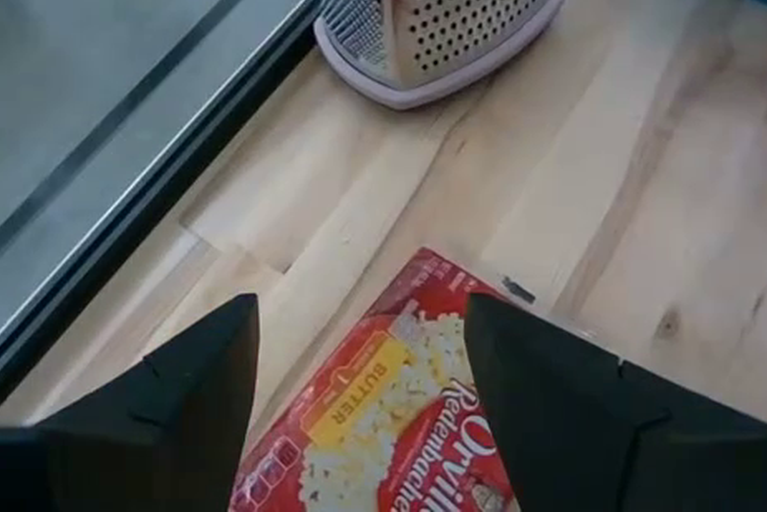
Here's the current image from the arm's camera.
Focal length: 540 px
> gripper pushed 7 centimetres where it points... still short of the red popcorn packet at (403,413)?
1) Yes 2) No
1
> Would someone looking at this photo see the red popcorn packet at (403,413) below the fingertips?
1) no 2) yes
2
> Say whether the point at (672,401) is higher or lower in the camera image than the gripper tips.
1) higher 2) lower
2
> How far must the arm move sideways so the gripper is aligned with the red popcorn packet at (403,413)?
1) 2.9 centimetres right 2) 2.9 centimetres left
1
